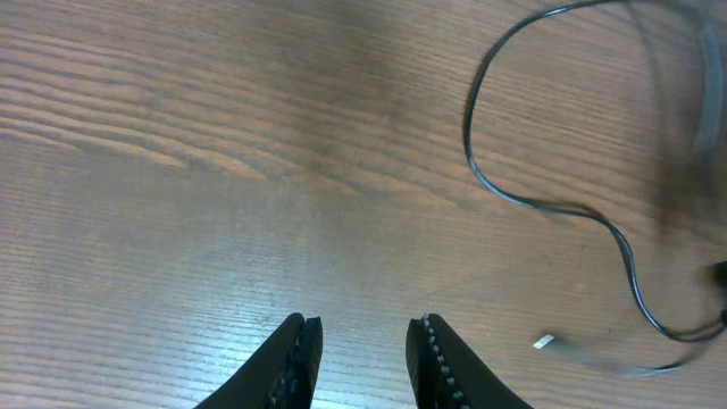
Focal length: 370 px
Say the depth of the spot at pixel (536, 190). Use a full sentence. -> The distance from the camera to the spot at pixel (536, 190) is 0.332m.
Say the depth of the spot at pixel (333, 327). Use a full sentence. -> The distance from the camera to the spot at pixel (333, 327) is 0.294m.
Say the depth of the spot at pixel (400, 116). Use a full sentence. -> The distance from the camera to the spot at pixel (400, 116) is 0.313m.
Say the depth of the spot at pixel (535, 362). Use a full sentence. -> The distance from the camera to the spot at pixel (535, 362) is 0.323m.
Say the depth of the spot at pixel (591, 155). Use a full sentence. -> The distance from the camera to the spot at pixel (591, 155) is 0.344m.
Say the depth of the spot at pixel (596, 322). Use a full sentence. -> The distance from the camera to the spot at pixel (596, 322) is 0.335m.
